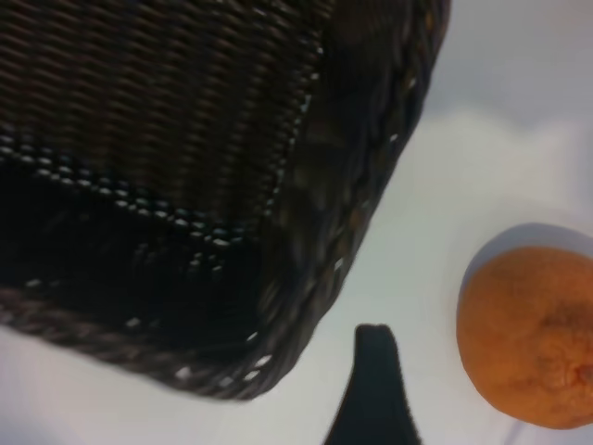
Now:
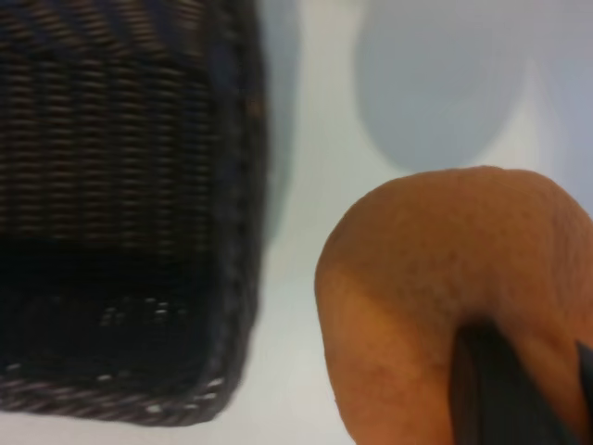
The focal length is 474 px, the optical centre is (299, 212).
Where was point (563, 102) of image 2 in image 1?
out of view
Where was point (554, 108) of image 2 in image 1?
out of view
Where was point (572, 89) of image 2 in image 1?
out of view
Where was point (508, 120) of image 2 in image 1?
out of view
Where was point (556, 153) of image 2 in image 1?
out of view
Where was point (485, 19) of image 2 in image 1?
out of view
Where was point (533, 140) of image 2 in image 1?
out of view
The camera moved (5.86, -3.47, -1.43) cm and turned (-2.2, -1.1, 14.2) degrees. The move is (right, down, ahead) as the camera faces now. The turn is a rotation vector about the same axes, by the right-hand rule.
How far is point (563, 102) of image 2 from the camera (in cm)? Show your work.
Match in image 1: out of view, so can't triangulate
Depth ~ 27.0 cm
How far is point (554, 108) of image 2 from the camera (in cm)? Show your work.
Match in image 1: out of view, so can't triangulate
Depth ~ 27.0 cm
